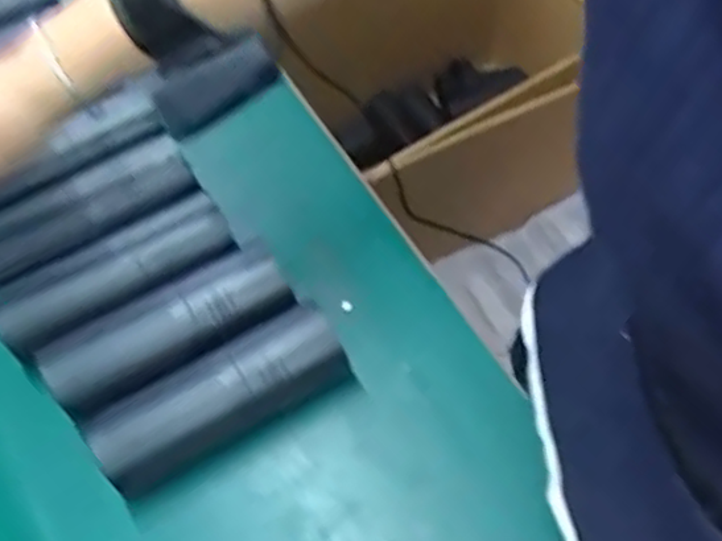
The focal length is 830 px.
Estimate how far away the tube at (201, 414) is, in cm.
54.0
